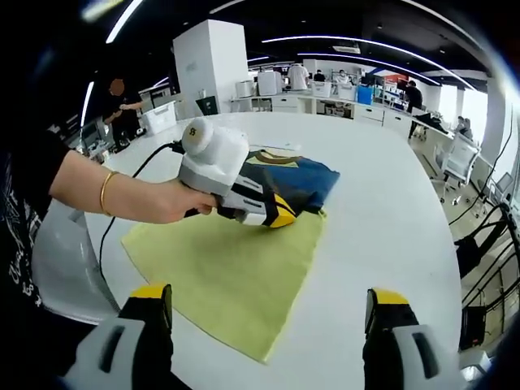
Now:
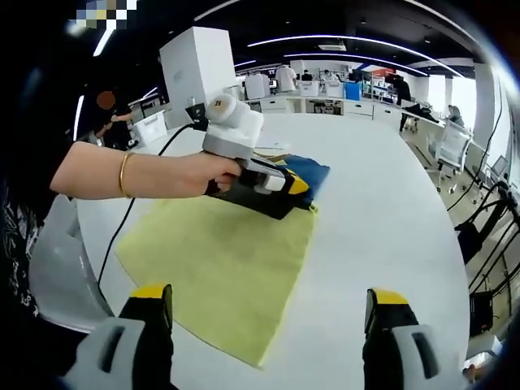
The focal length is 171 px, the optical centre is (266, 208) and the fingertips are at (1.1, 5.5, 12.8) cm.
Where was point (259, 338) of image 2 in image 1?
[265, 335]
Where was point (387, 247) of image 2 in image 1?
[390, 256]
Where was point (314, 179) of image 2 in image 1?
[324, 184]
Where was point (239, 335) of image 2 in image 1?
[245, 331]
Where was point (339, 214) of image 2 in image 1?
[346, 221]
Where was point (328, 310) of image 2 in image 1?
[332, 311]
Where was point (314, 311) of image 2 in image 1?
[318, 311]
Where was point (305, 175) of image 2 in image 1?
[315, 179]
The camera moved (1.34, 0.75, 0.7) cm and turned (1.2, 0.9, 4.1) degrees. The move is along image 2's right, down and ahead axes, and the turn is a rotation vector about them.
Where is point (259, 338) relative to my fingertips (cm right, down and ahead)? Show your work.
Match in image 1: (265, 335)
Lens distortion: too large to triangulate
Estimated depth ≈ 14.0 cm
Right of the camera ≈ -0.7 cm
Down from the camera ≈ 13.4 cm
From the fingertips = (right, down, depth) − fingertips = (-0.7, 13.4, 14.0) − (1.1, 5.5, 12.8) = (-1.8, 7.9, 1.2) cm
Is that point where the fingertips would close? no
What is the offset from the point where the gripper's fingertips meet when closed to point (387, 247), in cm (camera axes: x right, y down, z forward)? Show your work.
Match in image 1: (390, 256)
Lens distortion: too large to triangulate
Estimated depth ≈ 19.7 cm
Right of the camera ≈ 17.4 cm
Down from the camera ≈ 5.6 cm
From the fingertips = (right, down, depth) − fingertips = (17.4, 5.6, 19.7) − (1.1, 5.5, 12.8) = (16.3, 0.1, 6.9) cm
Is that point where the fingertips would close? no
